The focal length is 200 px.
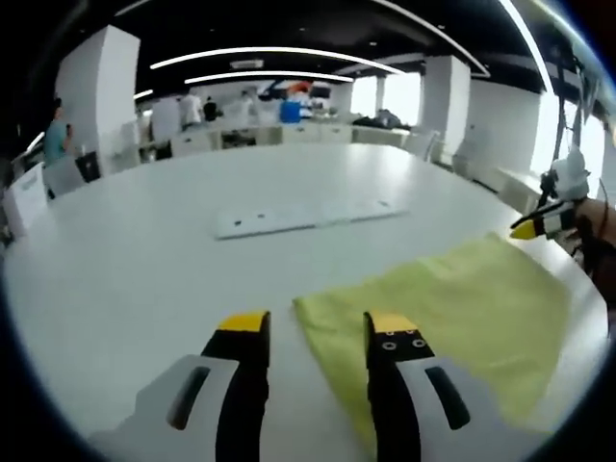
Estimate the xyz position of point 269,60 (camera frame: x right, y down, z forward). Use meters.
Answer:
(-1.364, -4.960, 4.508)

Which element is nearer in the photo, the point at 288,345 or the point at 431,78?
the point at 288,345

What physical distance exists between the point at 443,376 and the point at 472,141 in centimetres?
506.1

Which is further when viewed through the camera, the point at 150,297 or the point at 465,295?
the point at 465,295

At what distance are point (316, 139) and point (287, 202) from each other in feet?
6.374

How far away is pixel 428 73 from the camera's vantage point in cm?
293.7

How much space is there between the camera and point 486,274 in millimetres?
181

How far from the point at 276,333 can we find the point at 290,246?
10.7cm

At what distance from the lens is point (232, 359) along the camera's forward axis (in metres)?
0.063

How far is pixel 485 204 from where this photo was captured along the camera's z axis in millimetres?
397

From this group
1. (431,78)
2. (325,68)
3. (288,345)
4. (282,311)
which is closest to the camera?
(288,345)

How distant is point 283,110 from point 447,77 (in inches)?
133.91

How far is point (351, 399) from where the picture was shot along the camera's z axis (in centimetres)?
9.1

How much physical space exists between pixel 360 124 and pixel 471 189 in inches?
85.48

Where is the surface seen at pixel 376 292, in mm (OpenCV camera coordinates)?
(55, 59, 171)

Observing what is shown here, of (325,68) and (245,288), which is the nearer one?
(245,288)

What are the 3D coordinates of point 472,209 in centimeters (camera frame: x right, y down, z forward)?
(34.8, -3.7, 35.6)

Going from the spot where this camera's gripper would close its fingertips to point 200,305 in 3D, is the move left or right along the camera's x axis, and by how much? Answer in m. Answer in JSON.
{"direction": "left", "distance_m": 0.096}

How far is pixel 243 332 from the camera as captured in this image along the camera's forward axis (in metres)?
0.083

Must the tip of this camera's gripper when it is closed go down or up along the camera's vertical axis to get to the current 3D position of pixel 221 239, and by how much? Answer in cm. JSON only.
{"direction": "up", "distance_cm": 3.5}

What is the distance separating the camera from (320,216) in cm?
28.5

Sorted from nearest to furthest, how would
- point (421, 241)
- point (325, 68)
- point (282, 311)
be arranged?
point (282, 311), point (421, 241), point (325, 68)

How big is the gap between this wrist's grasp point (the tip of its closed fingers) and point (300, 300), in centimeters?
4.0

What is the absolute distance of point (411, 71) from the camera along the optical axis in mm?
3882

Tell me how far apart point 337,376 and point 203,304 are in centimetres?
12.2

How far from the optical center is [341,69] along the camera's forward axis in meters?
5.472

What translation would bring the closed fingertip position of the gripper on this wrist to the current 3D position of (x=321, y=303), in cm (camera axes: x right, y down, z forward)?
(0.8, 1.3, 3.6)
